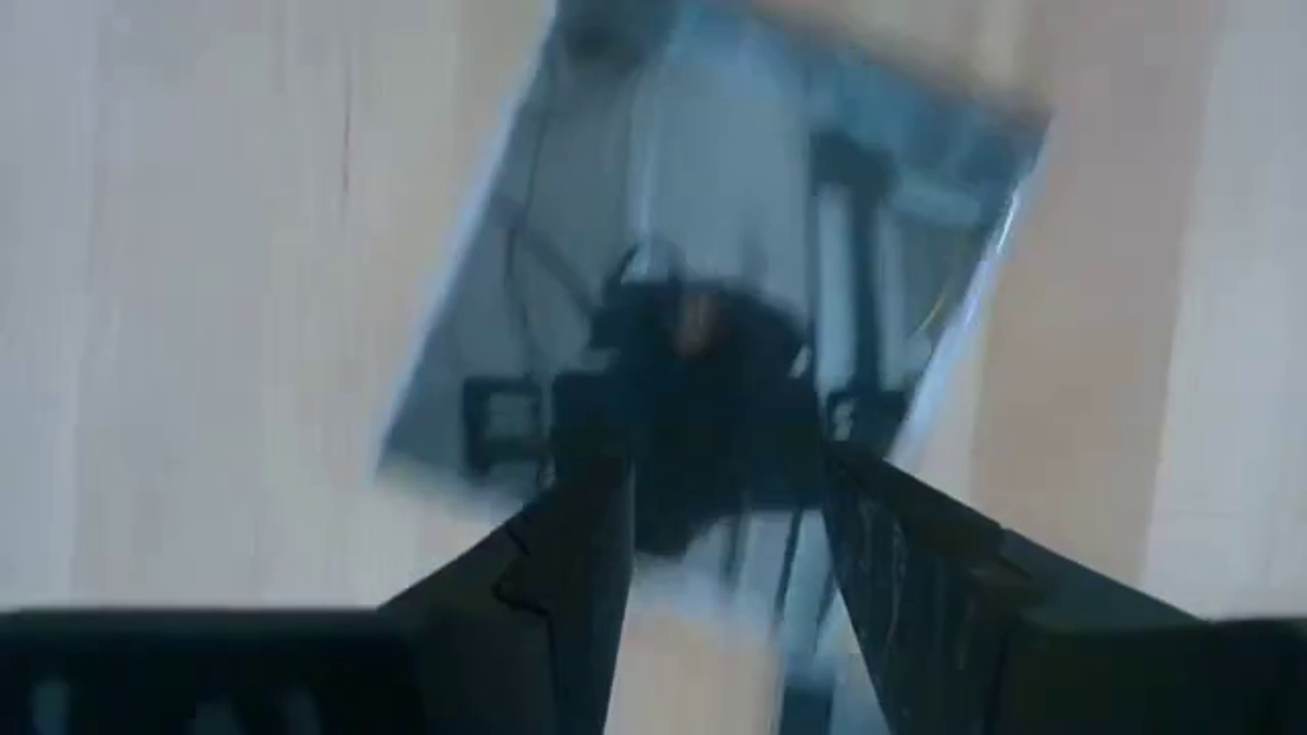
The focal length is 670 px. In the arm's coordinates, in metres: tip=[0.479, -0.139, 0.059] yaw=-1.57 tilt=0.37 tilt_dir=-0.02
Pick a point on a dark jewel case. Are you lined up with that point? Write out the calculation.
Dark jewel case: at (713, 243)
Going straight down, the gripper lands at: (694, 446)
Offset right in the picture ~ 0.005 m
Offset up in the picture ~ 0.051 m
Picture right, in the arm's axes = (cos(yaw), sin(yaw)) = (cos(-1.57), sin(-1.57)) = (0.001, -1.000)
Picture up, in the arm's axes = (-sin(yaw), cos(yaw)) = (1.000, 0.001)
Move = offset right * picture right + offset up * picture up = 0.005 * (0.001, -1.000) + 0.051 * (1.000, 0.001) = (0.051, -0.005) m
Goal = tip + move = (0.479, -0.139) + (0.051, -0.005) = (0.530, -0.144) m
Distance to move = sqrt(0.051**2 + (-0.005)**2) = 0.051 m
Lined up (within 0.02 m)? 0.051 >= 0.02, so no
